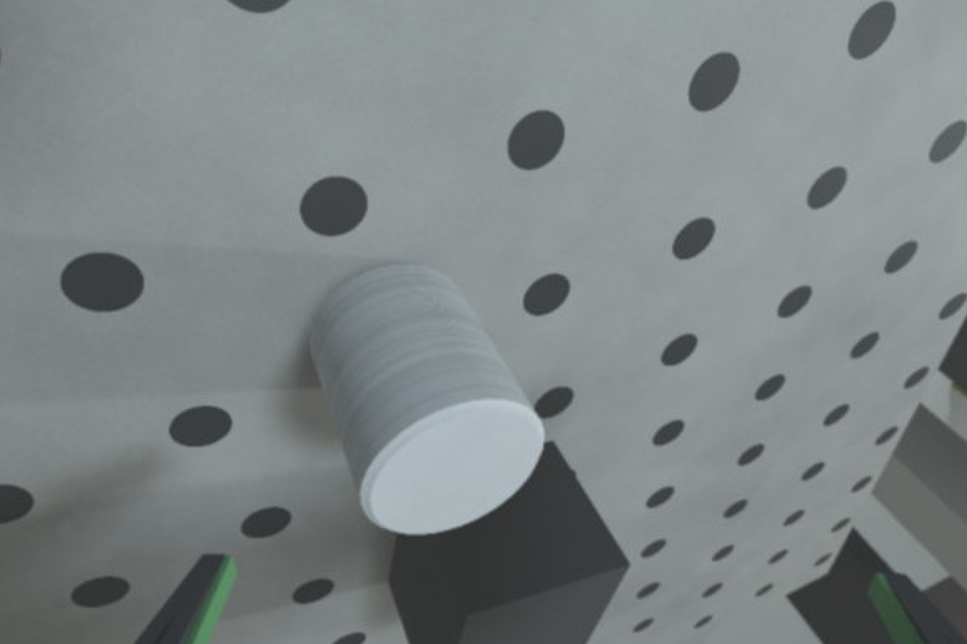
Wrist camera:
Would you say the block at column 507, row 590 is less than 4.2 centimeters from the gripper's fingertips? True or false? false
how far forward along the tool axis is the cylinder at column 421, row 401 relative to the finger tips
(Unit: centimeters) Leave out the unit. 1.6
how far is the hand from the point at column 209, row 80 at the finger tips
(Unit: centimeters) Leave out the unit. 9.7
Follow the gripper's pointing line: does it get within 2 centimeters of the cylinder at column 421, row 401? True or false? false
